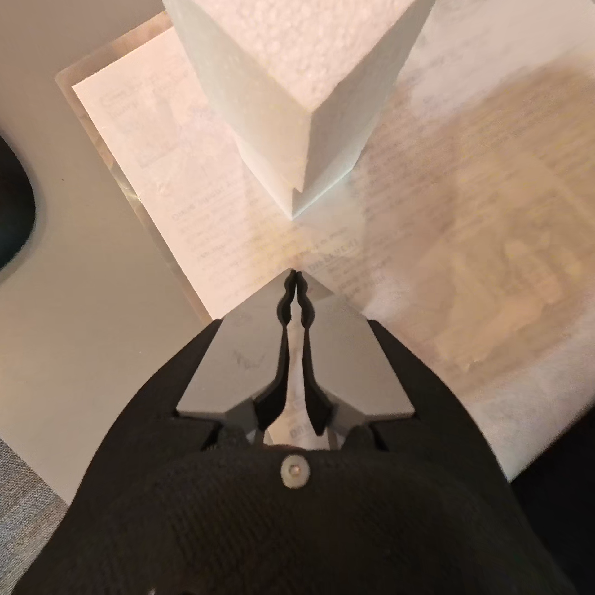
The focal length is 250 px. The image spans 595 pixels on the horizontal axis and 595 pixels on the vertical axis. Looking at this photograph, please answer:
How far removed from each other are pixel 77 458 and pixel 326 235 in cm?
20.7

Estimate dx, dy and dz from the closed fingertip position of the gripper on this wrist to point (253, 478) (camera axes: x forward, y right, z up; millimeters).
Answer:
(-104, -8, -50)

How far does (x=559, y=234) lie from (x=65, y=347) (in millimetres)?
299

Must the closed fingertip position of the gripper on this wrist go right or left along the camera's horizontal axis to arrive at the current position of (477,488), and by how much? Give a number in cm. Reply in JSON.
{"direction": "right", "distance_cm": 3.7}

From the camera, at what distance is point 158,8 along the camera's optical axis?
5.76 inches

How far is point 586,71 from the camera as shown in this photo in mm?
143

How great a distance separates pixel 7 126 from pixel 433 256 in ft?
0.863

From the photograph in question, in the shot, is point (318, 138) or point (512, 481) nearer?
point (318, 138)

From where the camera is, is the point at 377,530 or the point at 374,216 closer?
the point at 377,530

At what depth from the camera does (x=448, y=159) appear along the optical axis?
0.146 metres

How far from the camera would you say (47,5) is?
0.145 m

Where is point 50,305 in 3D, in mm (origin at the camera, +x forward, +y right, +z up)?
(153, -151, -5)

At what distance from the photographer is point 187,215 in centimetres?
15.1

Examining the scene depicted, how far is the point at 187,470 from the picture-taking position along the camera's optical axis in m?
0.050

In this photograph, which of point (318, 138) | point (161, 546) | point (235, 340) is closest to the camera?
point (161, 546)

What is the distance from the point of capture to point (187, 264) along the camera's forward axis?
152mm

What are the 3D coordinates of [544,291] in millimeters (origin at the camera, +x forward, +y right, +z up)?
(139, 137, 3)

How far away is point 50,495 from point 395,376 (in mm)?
1519

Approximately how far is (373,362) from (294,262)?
0.087m

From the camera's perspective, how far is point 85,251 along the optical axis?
0.152 meters

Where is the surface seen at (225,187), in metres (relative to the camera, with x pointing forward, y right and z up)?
(0.150, -0.044, 0.066)

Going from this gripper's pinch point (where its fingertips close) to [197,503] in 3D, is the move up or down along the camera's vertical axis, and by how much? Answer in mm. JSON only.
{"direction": "down", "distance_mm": 53}

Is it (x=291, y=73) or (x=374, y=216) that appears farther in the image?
(x=374, y=216)

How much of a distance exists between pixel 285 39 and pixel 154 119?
0.137 m

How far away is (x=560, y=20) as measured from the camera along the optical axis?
144 mm

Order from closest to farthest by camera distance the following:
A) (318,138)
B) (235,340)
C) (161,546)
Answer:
(161,546) < (318,138) < (235,340)

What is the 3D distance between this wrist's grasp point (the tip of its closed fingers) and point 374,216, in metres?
0.057
